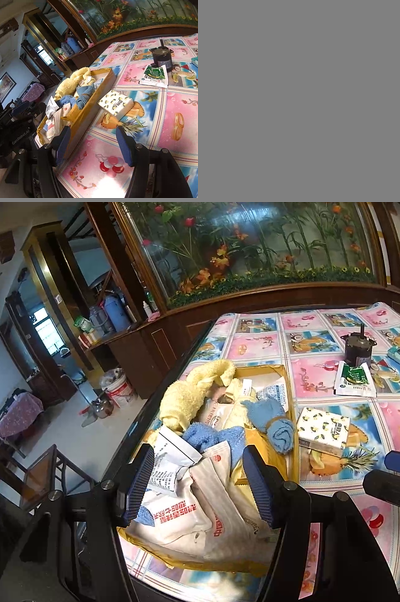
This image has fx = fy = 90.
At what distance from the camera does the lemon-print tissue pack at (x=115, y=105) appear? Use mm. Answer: 199 millimeters
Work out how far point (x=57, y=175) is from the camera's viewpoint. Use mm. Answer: 154 millimeters
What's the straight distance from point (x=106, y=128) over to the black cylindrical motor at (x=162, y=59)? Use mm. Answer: 225 millimeters
